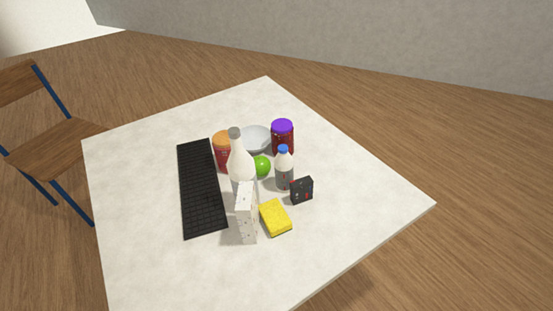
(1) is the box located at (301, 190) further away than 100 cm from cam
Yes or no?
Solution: No.
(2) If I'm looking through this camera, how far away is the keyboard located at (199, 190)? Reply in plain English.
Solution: It's about 91.6 cm away.
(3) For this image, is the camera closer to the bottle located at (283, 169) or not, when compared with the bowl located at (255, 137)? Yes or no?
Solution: Yes.
